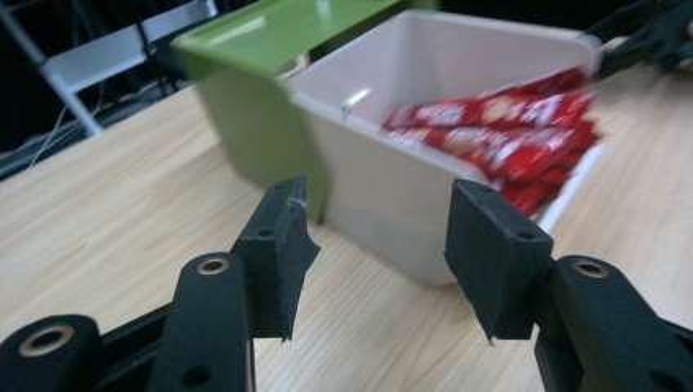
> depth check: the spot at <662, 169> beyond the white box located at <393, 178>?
Yes
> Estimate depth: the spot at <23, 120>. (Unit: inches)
64.6 inches
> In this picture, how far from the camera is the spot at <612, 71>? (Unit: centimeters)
32.6 centimeters
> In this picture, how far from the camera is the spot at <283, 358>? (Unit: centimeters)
21.3 centimeters
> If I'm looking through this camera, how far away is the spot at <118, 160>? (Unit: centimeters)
39.1 centimeters
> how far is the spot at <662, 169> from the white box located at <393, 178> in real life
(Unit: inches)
9.4 inches
